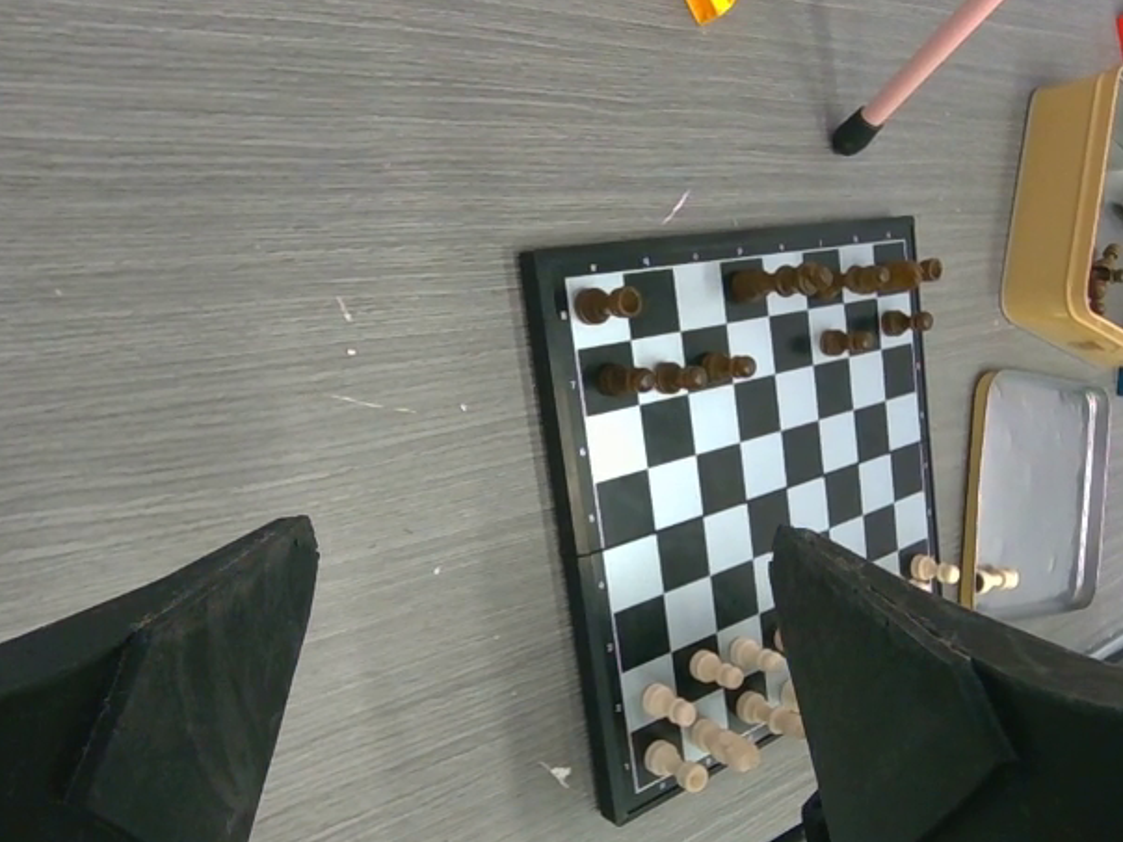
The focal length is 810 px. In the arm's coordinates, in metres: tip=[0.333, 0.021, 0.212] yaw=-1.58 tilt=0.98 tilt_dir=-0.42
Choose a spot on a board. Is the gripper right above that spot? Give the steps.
Board: pixel (688, 471)
Spot straight below the gripper: (286, 479)
Gap right in the image ~ 0.196 m
Gap up in the image ~ 0.000 m
Image right, in the arm's axes = (cos(yaw), sin(yaw)) = (cos(-1.58), sin(-1.58)) = (-0.009, -1.000)
Image up, in the arm's axes = (-sin(yaw), cos(yaw)) = (1.000, -0.009)
Move = gap right * image right + gap up * image up = 0.196 * (-0.009, -1.000) + 0.000 * (1.000, -0.009) = (-0.002, -0.196) m
New position = tip + move = (0.333, 0.021) + (-0.002, -0.196) = (0.331, -0.175) m
Distance to move = sqrt((-0.002)**2 + (-0.196)**2) = 0.196 m
Lined up (within 0.02 m)? 0.196 >= 0.02, so no
